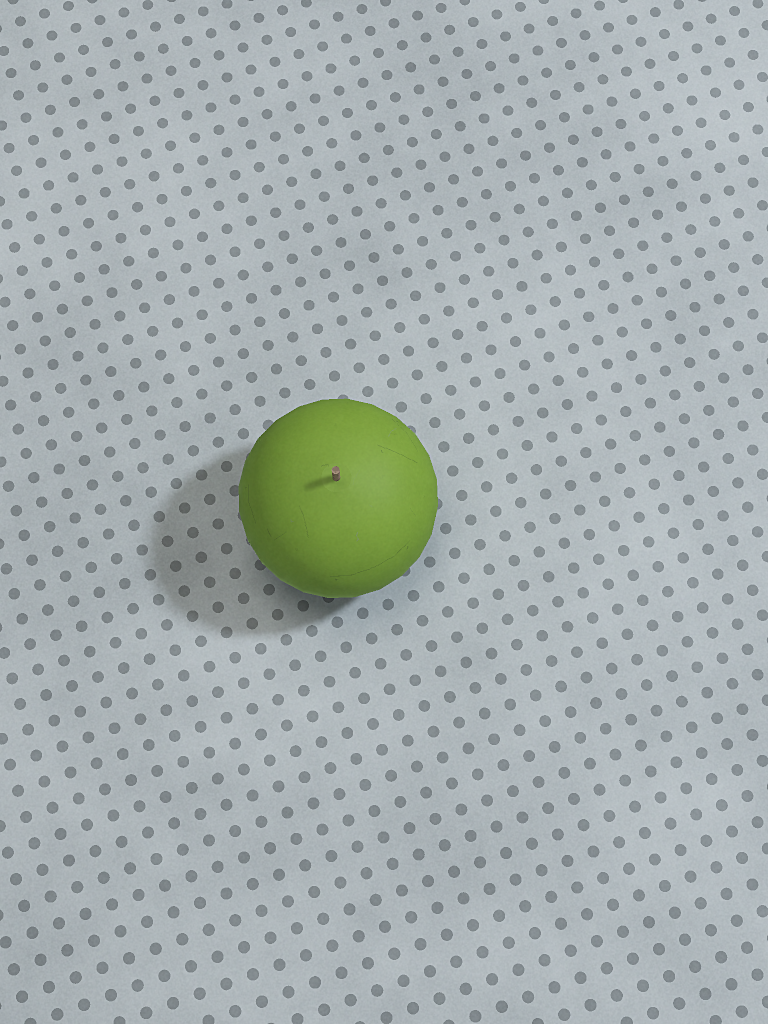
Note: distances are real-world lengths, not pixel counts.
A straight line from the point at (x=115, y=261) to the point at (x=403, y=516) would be 15.5cm long.
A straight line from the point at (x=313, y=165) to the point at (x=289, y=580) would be 16.3cm long.
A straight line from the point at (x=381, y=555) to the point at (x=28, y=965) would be 18.1cm long.
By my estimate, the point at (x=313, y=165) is 67.4cm from the camera.
